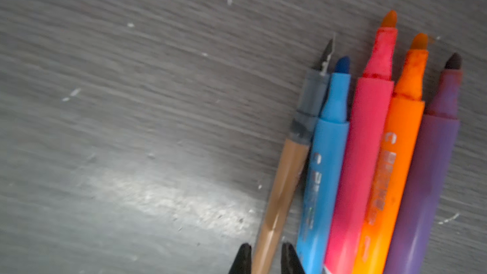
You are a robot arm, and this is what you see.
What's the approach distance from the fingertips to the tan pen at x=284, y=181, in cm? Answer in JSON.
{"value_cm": 2.2}
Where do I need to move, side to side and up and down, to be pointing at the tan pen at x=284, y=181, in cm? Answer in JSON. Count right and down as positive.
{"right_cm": 0.5, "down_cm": -1.9}
